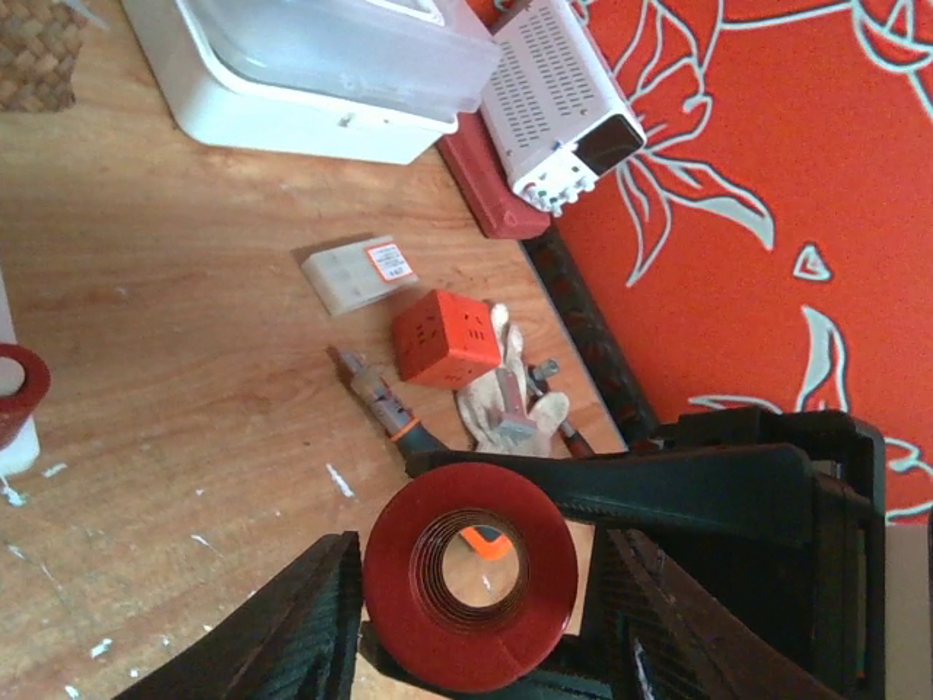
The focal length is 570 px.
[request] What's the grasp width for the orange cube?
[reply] 84 mm
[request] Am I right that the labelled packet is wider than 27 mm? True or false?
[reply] true
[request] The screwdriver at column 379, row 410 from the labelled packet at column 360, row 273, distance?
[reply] 116 mm
